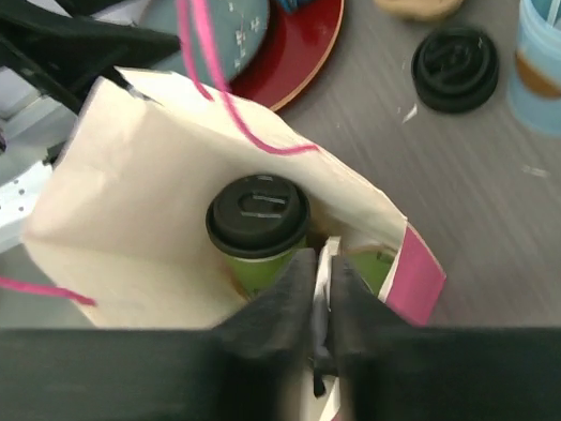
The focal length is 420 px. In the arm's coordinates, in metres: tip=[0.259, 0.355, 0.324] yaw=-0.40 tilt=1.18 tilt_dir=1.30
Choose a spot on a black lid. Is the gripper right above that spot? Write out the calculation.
Black lid: pixel (456, 65)
Going straight down, the gripper lands at: (413, 311)
Offset right in the picture ≈ 0.063 m
Offset up in the picture ≈ 0.237 m
Picture right, in the arm's axes = (cos(yaw), sin(yaw)) = (cos(-0.40), sin(-0.40)) = (0.921, -0.389)
Picture up, in the arm's axes = (-sin(yaw), cos(yaw)) = (0.389, 0.921)
Move = offset right × picture right + offset up × picture up = 0.063 × (0.921, -0.389) + 0.237 × (0.389, 0.921) = (0.150, 0.194) m
Target = tip + move = (0.259, 0.355) + (0.150, 0.194) = (0.409, 0.549) m
Distance to move = √(0.150² + 0.194²) = 0.245 m
Lined up (within 0.02 m)? 0.245 ≥ 0.02, so no
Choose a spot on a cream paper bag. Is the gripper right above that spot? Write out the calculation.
Cream paper bag: pixel (116, 231)
Going straight down, the gripper lands at: (413, 311)
Offset right in the picture ≈ -0.182 m
Offset up in the picture ≈ 0.045 m
Picture right, in the arm's axes = (cos(yaw), sin(yaw)) = (cos(-0.40), sin(-0.40)) = (0.921, -0.389)
Picture up, in the arm's axes = (-sin(yaw), cos(yaw)) = (0.389, 0.921)
Move = offset right × picture right + offset up × picture up = -0.182 × (0.921, -0.389) + 0.045 × (0.389, 0.921) = (-0.150, 0.112) m
Target = tip + move = (0.259, 0.355) + (-0.150, 0.112) = (0.109, 0.467) m
Distance to move = √((-0.150)² + 0.112²) = 0.187 m
Lined up (within 0.02 m)? 0.187 ≥ 0.02, so no
